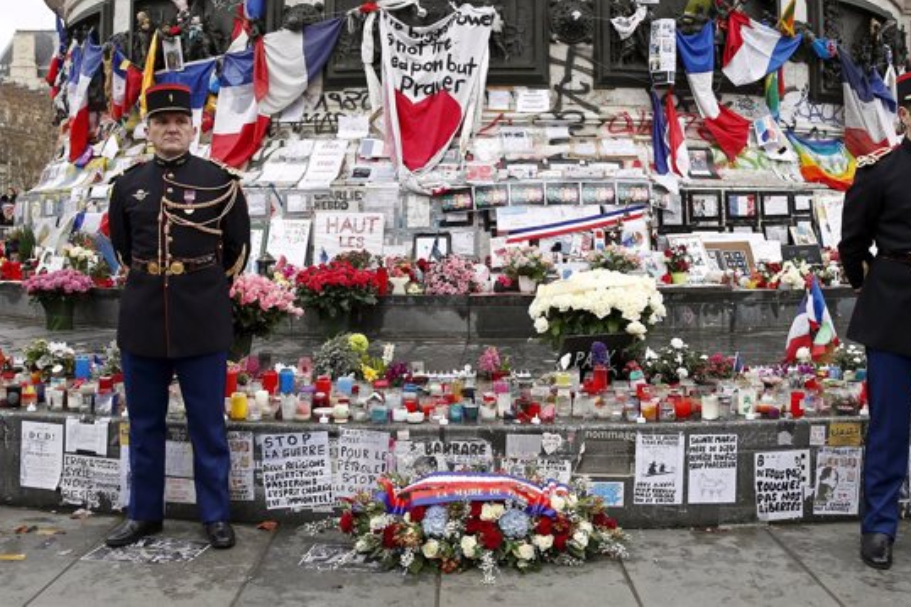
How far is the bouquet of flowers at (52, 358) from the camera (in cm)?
674.4
